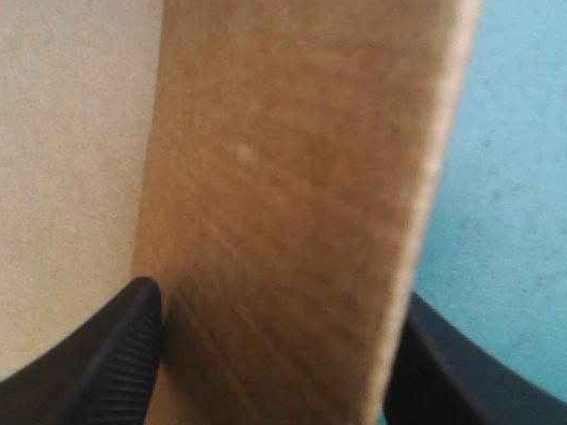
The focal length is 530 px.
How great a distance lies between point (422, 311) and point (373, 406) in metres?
0.03

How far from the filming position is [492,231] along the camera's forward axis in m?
0.17

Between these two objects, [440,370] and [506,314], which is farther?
[506,314]

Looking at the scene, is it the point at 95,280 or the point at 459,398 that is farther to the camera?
the point at 95,280

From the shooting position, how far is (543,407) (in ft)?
0.25

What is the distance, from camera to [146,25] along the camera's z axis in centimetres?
16.9

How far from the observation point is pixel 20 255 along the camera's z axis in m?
0.19

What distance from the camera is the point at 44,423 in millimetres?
67

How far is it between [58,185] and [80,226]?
0.02 m

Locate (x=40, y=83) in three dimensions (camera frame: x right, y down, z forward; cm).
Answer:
(-8.2, -4.4, 17.5)

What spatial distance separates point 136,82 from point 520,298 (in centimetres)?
14.4

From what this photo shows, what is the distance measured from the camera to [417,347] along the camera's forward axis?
0.318ft

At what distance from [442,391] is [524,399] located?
1.2 cm

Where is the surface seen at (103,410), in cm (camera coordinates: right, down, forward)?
(-2.8, 3.1, 8.6)

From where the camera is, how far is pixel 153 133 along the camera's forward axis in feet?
0.55

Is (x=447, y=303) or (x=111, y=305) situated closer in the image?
(x=111, y=305)

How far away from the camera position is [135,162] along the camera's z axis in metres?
0.18

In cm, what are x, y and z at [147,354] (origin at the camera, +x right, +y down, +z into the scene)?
(-2.8, 2.9, 11.0)

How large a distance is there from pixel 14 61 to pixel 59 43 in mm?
17

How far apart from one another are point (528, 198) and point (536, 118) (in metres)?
0.03

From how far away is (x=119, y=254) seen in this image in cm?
18.5

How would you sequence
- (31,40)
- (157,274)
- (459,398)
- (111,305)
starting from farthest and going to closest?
(31,40) → (157,274) → (111,305) → (459,398)

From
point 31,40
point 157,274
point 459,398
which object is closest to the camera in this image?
point 459,398
